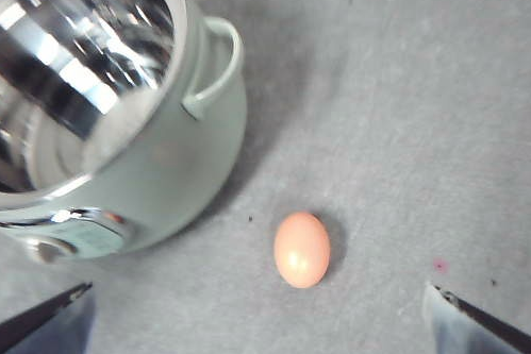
Along the tool axis, the egg sits beyond the tool tip by 20.1cm.
The lateral move that lines the hand up with the egg is 2.4cm to the right.
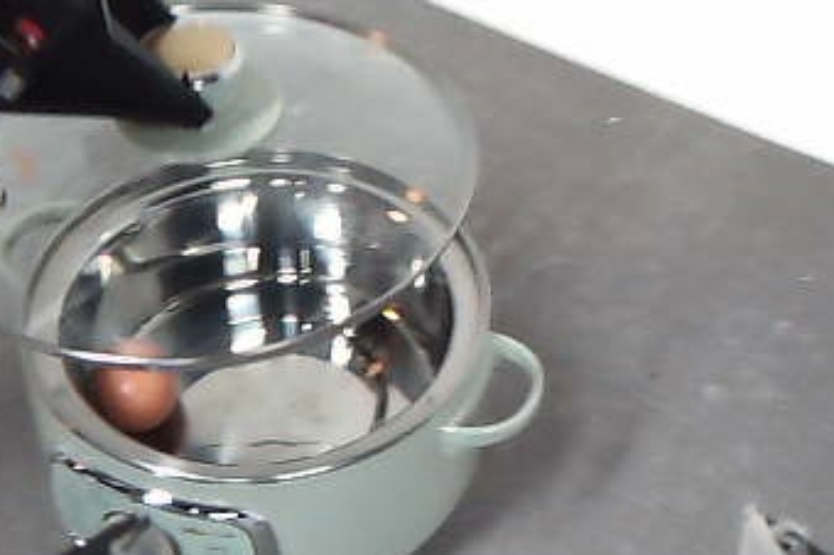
Along the tool axis, the open pot at <285, 482> sits beyond the tool tip by 32.2cm.
The lateral move that lines the hand up with the open pot at <285, 482> is 8.3cm to the left.
